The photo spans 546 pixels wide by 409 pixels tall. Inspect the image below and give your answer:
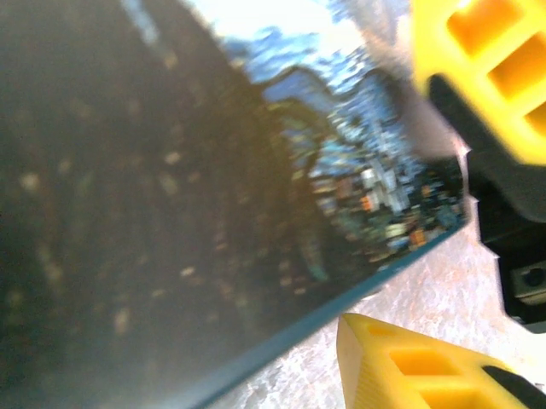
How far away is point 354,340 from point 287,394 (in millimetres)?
74

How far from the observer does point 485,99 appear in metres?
0.065

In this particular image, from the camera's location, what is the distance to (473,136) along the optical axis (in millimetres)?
71

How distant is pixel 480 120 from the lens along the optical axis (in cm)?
6.8

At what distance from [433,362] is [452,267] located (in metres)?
0.300

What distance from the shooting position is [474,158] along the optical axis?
7.3cm

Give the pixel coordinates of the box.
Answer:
(256, 196)

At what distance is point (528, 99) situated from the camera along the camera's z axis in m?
0.061

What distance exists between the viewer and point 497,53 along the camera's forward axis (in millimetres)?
61

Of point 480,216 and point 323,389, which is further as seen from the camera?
point 323,389

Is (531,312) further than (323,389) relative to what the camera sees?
No

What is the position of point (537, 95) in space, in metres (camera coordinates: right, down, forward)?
(0.049, -0.020, 0.061)

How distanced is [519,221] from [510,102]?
52 millimetres

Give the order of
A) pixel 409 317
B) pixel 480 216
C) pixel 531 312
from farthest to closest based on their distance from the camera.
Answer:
pixel 409 317, pixel 480 216, pixel 531 312

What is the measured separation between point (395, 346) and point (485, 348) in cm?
35.0

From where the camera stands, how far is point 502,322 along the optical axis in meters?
0.418

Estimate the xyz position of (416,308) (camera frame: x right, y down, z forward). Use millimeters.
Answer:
(108, 75, 244)

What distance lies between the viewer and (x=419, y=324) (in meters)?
0.239
